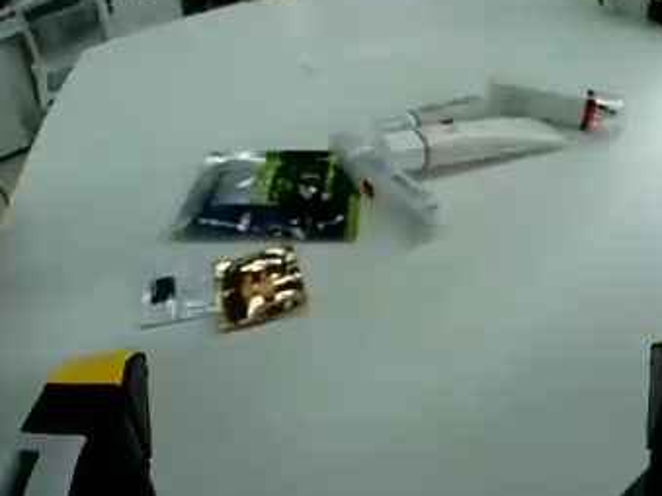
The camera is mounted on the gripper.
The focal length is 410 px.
- depth from camera for the spot at x=496, y=379
(Unit: m) Return JSON.
- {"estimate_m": 0.221}
- whats closer to the camera the spot at x=426, y=135 or the spot at x=512, y=321
Return JSON.
- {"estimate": "spot at x=512, y=321"}
- I'm checking: the spot at x=155, y=360 further than 0.2 meters from the camera? Return JSON.
- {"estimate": true}
- What's the camera's distance to the spot at x=100, y=18? (Unit: m) Return JSON.
- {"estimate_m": 1.428}
- camera to the spot at x=293, y=389 distance pls
(Unit: m) Return JSON.
- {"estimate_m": 0.237}
